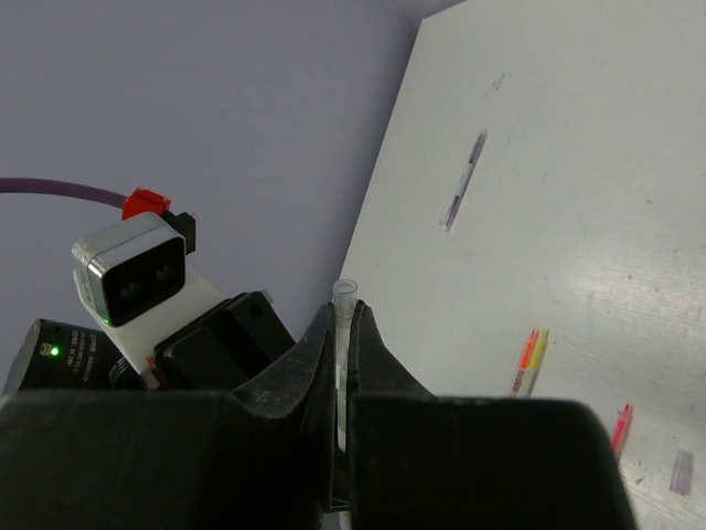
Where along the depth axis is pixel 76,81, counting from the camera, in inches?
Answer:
Roughly 23.4 in.
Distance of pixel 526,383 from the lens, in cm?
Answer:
Roughly 46.6 cm.
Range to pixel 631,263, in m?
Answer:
Roughly 0.417 m.
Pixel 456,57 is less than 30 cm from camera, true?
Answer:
No.
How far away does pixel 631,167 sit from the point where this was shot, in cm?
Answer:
Roughly 44.0 cm.
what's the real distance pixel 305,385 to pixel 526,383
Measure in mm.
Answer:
Roughly 442 mm.
